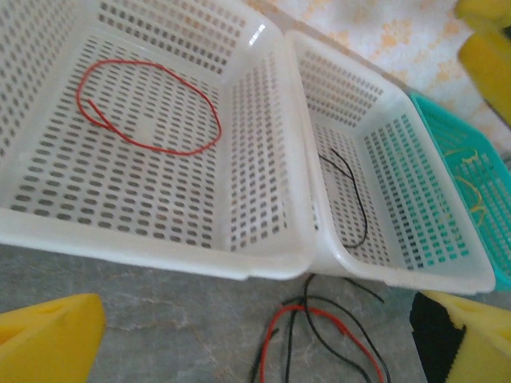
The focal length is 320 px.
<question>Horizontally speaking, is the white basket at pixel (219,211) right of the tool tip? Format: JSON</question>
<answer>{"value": false}</answer>
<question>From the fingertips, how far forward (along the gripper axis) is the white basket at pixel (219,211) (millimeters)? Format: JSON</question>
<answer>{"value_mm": 226}</answer>
